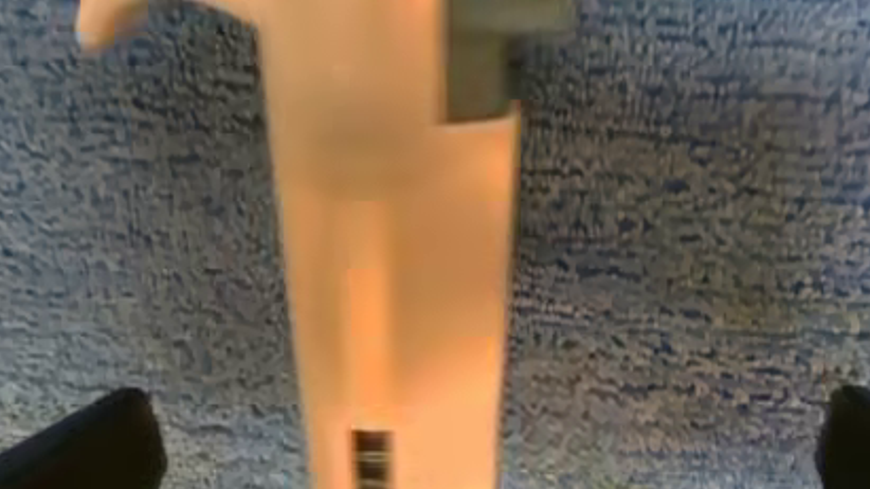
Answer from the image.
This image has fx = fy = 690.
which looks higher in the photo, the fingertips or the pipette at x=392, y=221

the pipette at x=392, y=221

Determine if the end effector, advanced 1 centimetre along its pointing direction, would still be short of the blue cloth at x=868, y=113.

yep

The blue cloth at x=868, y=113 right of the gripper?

yep

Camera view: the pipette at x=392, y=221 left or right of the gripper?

left

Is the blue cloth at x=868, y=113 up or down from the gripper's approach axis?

up

